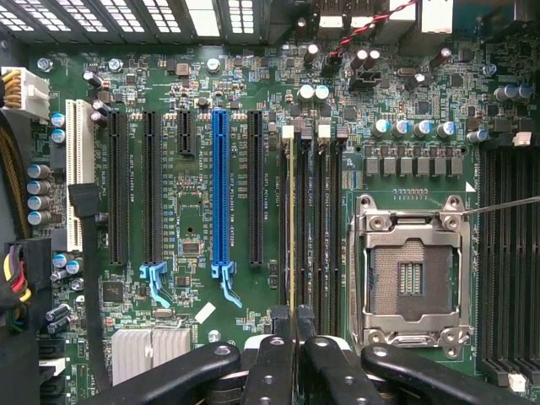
<question>Taking depth into account, what's the distance between point column 326, row 88 and the empty processor socket at column 411, row 278?</question>
<answer>around 126 millimeters</answer>
<question>From this vantage point, how far off is the empty processor socket at column 411, row 278?</question>
<answer>around 204 millimeters</answer>
<question>Please tell me the depth of point column 420, row 319 as seen from the camera.</question>
<answer>around 202 millimeters</answer>
<question>How far apart, point to point, are point column 254, row 132 and point column 420, row 319?</question>
<answer>around 152 millimeters</answer>
<question>Camera distance of point column 148, row 307?</question>
<answer>around 202 millimeters</answer>
